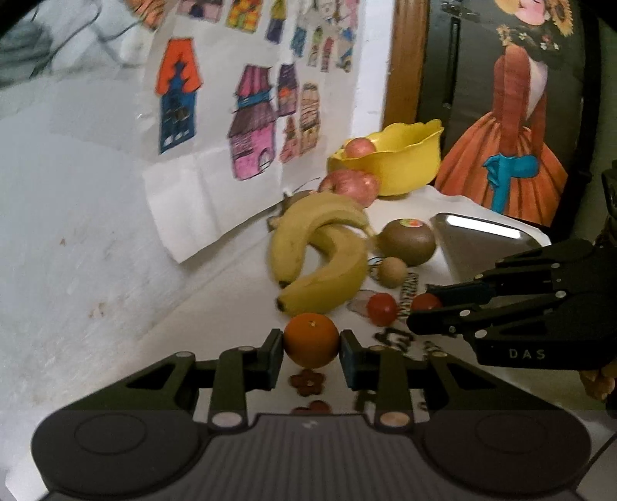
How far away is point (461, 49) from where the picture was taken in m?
0.599

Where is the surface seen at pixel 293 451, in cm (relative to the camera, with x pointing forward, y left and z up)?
(5.0, 0.3, -3.8)

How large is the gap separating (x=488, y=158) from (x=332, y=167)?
651 millimetres

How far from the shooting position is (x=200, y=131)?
18.5 centimetres

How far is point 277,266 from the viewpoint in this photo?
0.243 meters

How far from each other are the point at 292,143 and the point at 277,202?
76 millimetres

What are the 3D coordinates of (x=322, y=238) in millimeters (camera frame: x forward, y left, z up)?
(304, -13, 31)

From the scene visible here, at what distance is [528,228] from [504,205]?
16.84 inches

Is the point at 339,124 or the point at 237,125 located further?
the point at 339,124

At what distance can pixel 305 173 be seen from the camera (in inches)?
15.60

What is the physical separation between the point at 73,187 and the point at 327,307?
0.192 m

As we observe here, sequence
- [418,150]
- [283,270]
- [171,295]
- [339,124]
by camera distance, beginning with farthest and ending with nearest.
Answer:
[339,124] → [418,150] → [283,270] → [171,295]

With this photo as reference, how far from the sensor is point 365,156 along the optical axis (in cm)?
42.6

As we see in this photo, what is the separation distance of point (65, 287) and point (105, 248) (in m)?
0.035

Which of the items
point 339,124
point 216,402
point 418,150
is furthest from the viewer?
point 339,124

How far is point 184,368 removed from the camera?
0.081 m

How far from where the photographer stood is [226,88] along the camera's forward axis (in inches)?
7.51

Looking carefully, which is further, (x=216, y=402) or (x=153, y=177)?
(x=153, y=177)

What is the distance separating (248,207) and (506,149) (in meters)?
0.944

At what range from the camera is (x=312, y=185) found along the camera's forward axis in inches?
17.41

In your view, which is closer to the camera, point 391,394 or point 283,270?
point 391,394

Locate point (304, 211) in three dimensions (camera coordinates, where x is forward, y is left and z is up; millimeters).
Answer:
(280, 6, 56)

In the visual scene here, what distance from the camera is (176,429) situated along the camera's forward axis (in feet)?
0.171
